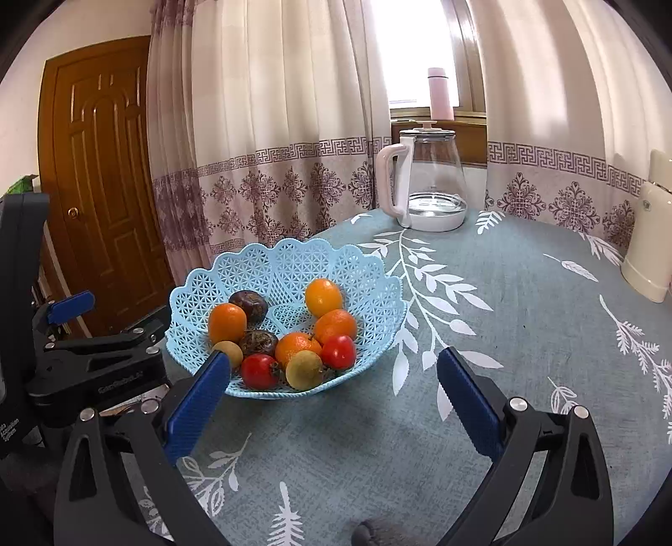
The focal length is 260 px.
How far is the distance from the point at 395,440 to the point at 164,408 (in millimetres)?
142

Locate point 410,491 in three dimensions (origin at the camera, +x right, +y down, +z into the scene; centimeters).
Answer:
(4.6, 12.9, 11.0)

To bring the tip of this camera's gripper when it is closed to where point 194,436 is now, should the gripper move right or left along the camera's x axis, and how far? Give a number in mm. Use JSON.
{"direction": "left", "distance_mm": 51}

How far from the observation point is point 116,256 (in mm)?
1206

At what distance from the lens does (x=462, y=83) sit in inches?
21.48

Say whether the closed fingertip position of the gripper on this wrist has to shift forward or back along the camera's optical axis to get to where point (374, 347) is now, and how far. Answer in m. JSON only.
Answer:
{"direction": "forward", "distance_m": 0.065}

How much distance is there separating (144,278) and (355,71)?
167.9 centimetres

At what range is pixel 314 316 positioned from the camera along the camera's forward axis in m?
0.257

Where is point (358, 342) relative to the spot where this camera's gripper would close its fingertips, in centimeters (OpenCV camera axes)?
(2.1, 2.2, 9.6)

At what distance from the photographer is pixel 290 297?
0.298 m

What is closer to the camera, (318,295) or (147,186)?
(318,295)

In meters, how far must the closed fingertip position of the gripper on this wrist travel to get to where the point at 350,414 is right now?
0.075

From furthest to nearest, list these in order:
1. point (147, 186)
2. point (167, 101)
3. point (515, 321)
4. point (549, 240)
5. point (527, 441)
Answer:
point (147, 186) > point (167, 101) > point (549, 240) > point (515, 321) > point (527, 441)

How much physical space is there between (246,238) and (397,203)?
786 mm

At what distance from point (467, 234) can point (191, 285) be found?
0.433m

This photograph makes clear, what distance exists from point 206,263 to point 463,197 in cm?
138.5

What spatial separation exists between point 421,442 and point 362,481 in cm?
4.7

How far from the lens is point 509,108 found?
1.250 feet

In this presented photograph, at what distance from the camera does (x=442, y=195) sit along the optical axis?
1.493 ft

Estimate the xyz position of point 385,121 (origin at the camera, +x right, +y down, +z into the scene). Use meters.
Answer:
(0.139, -0.422, 0.601)

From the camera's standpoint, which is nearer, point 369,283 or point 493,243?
point 369,283

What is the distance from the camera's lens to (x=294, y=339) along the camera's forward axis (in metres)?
0.191

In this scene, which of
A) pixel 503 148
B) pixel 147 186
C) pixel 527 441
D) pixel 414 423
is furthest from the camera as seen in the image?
pixel 147 186

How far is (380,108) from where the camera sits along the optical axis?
0.587 meters

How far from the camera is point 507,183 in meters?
0.469

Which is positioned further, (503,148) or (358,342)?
(503,148)

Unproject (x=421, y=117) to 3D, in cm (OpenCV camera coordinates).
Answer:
(26.5, -48.6, 64.9)
